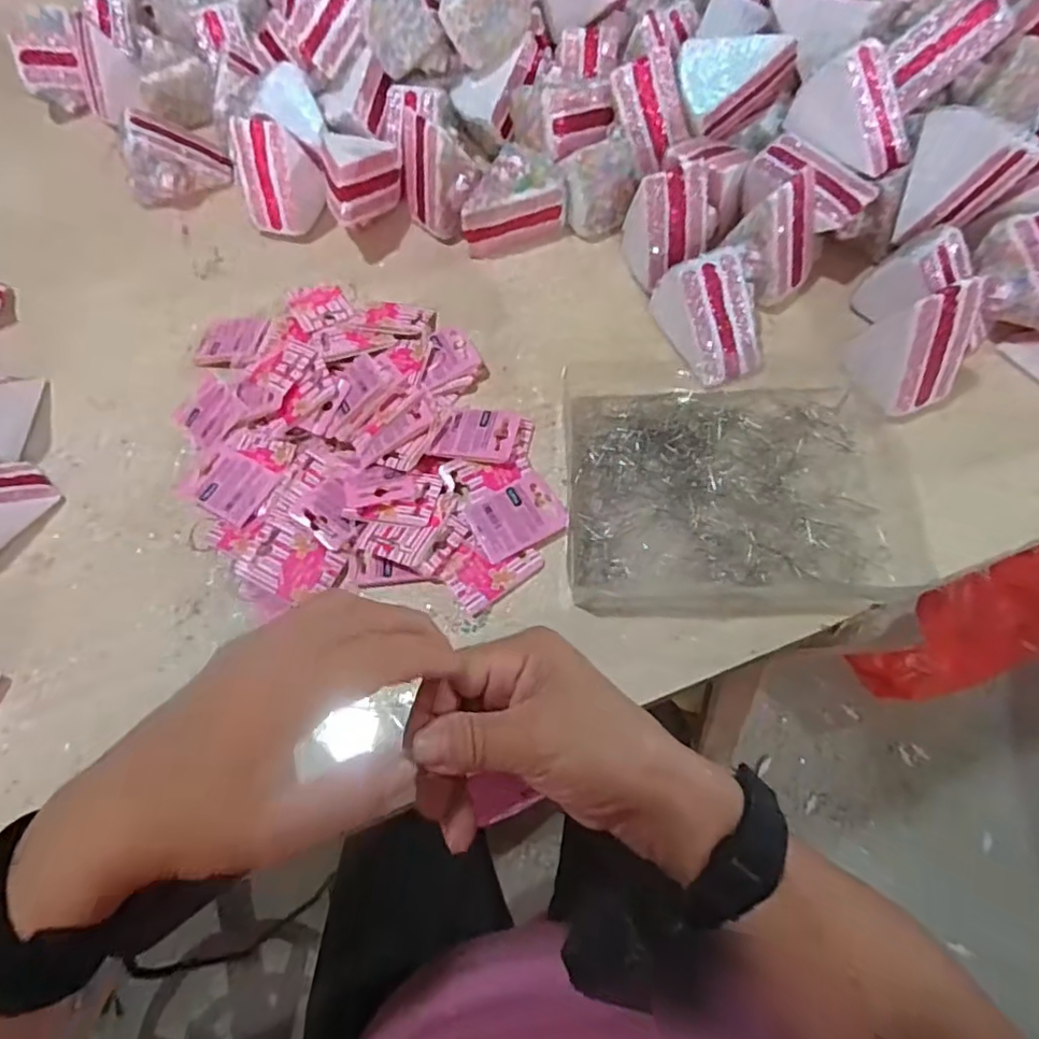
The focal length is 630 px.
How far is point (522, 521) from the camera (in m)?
0.435
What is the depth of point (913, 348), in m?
0.407
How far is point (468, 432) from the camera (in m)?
0.454
